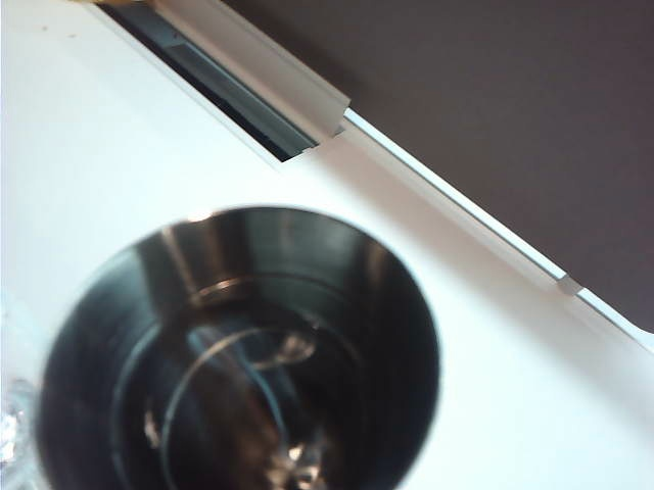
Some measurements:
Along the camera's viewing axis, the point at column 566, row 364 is 450 mm out.
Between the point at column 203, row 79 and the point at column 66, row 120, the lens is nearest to the point at column 66, row 120.
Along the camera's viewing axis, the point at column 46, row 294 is 342 mm out.
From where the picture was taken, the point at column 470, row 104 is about 472 mm away.
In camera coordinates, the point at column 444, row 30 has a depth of 451 mm.
